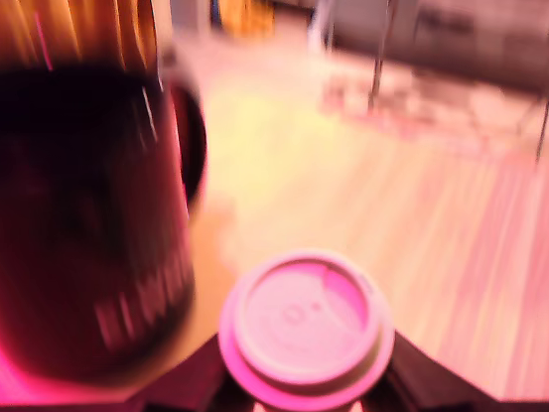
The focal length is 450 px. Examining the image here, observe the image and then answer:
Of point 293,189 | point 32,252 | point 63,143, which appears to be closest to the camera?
point 32,252

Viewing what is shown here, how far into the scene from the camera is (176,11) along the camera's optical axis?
2451 mm

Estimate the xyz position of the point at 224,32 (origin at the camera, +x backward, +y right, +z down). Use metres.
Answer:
(-2.626, -0.285, -1.002)

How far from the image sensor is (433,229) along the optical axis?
0.242 m

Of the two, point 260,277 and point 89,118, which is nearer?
point 260,277

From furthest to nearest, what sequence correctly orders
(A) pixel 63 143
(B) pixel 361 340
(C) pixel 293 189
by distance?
(C) pixel 293 189, (A) pixel 63 143, (B) pixel 361 340

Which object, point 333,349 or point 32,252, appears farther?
point 32,252

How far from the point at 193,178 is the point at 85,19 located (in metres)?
1.750

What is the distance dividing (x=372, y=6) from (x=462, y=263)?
7.348 feet

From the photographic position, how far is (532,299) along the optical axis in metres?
0.206

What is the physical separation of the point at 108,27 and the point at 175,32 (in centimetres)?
80.6

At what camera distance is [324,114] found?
339 millimetres

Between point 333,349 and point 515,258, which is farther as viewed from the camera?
point 515,258

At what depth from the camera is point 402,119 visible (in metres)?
1.903

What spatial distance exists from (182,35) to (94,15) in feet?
2.802

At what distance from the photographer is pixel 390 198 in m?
0.263

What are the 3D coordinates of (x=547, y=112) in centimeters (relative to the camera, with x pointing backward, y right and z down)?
(-192.4, 117.7, -40.3)

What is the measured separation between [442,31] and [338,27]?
52.8cm

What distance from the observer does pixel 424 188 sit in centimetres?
27.1

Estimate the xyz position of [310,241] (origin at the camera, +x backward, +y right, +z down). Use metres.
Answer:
(-0.233, 0.019, 0.019)

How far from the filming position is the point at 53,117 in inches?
6.97

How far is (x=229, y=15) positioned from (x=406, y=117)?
1.226 meters

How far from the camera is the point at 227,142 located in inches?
12.07
